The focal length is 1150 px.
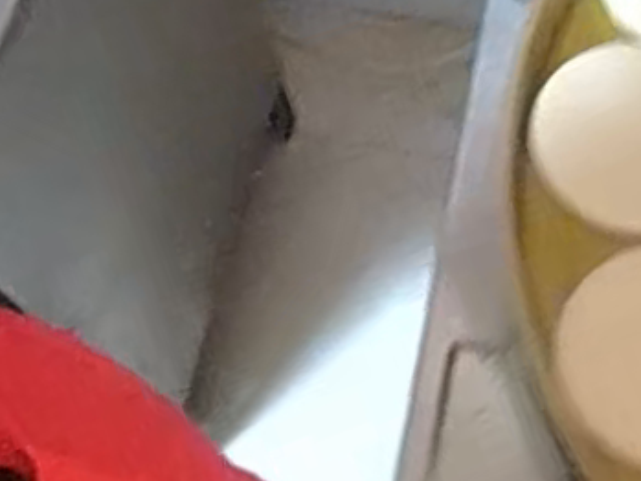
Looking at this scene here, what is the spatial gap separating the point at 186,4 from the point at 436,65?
33.1cm

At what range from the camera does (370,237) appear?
155.6cm

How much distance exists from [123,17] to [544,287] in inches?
38.85

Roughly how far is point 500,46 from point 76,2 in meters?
0.868

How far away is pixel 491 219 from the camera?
0.711 m

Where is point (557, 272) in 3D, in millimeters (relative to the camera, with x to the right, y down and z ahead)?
(140, 19, 671)

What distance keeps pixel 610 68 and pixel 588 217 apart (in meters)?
0.100

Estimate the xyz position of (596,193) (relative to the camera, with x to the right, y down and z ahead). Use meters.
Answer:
(0.164, -0.028, 0.674)

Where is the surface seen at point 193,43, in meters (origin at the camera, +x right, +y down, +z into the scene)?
(-0.163, -0.259, 1.541)

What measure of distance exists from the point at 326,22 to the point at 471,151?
80.0cm

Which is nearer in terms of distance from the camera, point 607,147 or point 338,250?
point 607,147

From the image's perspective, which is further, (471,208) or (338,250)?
(338,250)

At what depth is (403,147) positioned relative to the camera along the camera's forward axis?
1.531 m

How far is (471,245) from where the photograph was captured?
0.710m

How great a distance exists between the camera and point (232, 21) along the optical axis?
152.8 centimetres

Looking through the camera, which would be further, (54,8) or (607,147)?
(54,8)

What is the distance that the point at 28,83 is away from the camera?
154.6 centimetres

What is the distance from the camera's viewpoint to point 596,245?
665 mm

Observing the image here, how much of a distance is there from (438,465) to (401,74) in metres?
0.905

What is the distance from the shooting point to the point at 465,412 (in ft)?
2.238

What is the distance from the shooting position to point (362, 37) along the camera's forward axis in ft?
4.955
